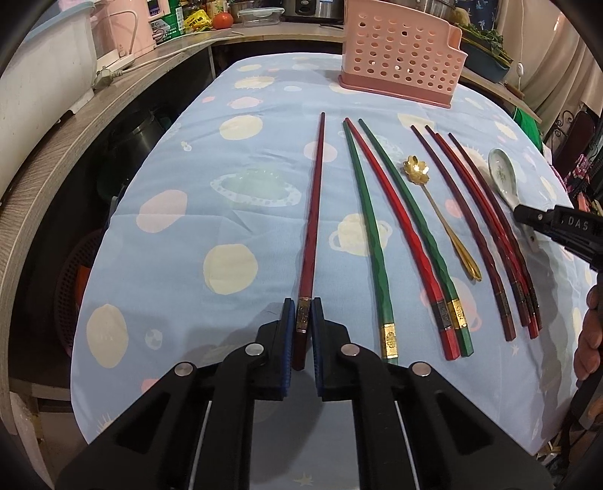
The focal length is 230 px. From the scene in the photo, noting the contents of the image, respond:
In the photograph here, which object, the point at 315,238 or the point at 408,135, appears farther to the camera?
the point at 408,135

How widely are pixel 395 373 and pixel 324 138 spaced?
0.20 meters

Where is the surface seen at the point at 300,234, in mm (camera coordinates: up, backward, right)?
(7, -151, -1)

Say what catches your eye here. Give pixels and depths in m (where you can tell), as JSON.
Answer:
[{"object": "ceramic spoon", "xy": [502, 178]}, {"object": "blue dotted tablecloth", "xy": [234, 181], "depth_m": 0.174}, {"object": "pink perforated utensil holder", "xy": [398, 53]}, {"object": "dark red chopstick", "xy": [313, 211], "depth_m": 0.159}, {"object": "wooden counter", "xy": [56, 151]}, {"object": "gold flower spoon", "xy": [417, 171], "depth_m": 0.174}]

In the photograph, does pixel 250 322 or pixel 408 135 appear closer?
pixel 250 322

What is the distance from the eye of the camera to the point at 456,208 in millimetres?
166

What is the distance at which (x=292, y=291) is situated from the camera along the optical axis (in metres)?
0.13

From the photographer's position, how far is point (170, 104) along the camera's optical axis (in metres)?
0.43

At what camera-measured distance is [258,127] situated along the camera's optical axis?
21.2 centimetres

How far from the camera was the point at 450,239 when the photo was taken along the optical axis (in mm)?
151

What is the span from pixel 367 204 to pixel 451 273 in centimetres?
7.9

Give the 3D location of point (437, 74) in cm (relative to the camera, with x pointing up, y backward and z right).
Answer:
(24.7, -22.5, 19.7)

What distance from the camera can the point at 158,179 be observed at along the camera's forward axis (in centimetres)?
17.9

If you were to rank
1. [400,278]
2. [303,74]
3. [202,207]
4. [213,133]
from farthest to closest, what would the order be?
[303,74]
[213,133]
[202,207]
[400,278]

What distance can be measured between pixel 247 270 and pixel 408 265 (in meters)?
0.10

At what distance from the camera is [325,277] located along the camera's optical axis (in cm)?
13.7

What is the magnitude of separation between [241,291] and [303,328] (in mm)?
43

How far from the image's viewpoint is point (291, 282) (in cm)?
13.5
